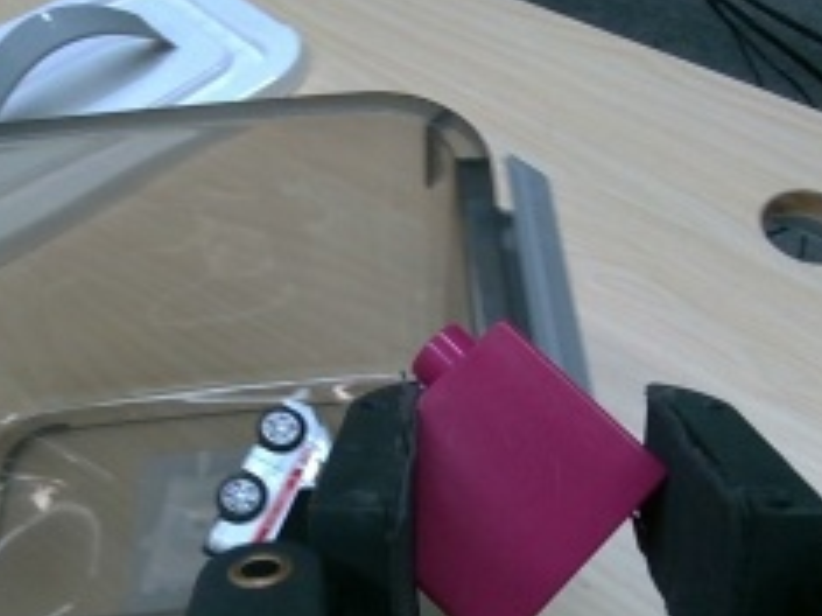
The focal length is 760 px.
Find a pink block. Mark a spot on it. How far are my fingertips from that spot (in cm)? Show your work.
Where the fingertips would meet: at (527, 439), depth ≈ 11.2 cm
Pink block: at (536, 474), depth ≈ 9.5 cm
Ahead = object depth − fingertip depth = 9.5 − 11.2 = -1.7 cm
Right of the fingertips ≈ 0.0 cm
Down from the fingertips ≈ 0.3 cm
Distance = √(ahead² + right² + down²) = √((-1.7)² + 0.0² + 0.3²) = 1.7 cm
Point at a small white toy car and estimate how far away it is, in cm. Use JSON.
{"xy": [260, 491], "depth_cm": 25.4}
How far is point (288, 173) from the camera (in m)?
0.245
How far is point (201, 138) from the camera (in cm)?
23.4
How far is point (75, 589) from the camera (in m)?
0.285
